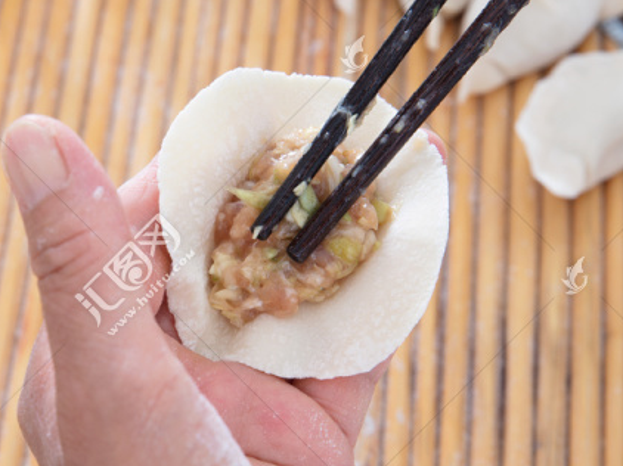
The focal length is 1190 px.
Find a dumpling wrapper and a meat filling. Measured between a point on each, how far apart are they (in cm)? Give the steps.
Dumpling wrapper: at (362, 292), depth: about 29.2 cm
Meat filling: at (267, 260), depth: about 29.0 cm
Difference across the image: about 2.5 cm
Depth difference = 29.2 - 29.0 = 0.2 cm
Straight-line distance = sqrt(difference across the image^2 + depth difference^2) = sqrt(2.5^2 + 0.2^2) = 2.5 cm
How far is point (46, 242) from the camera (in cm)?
23.8
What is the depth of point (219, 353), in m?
0.298
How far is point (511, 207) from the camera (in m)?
0.375
